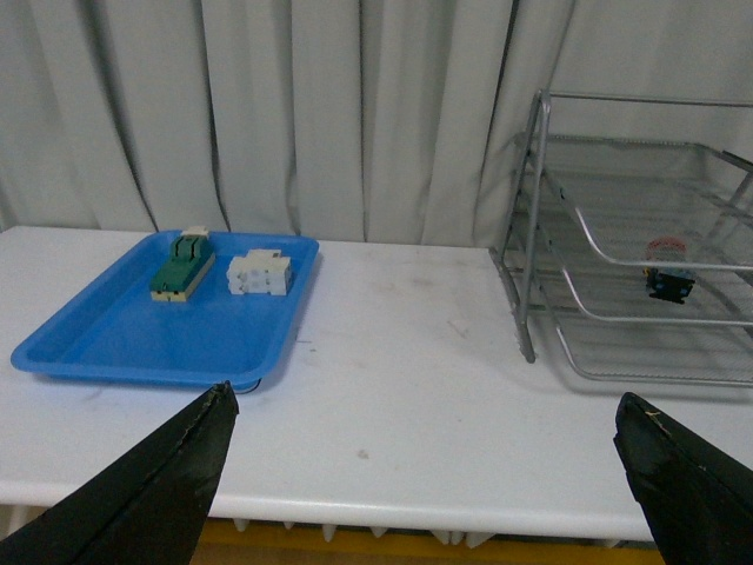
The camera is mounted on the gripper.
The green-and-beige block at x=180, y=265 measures 0.057 m across.
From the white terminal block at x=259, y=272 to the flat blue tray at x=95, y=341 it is 0.202 m.
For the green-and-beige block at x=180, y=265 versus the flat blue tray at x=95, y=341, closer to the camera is the flat blue tray.
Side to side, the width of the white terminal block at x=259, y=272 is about 0.083 m.
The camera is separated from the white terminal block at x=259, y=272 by 0.609 m.
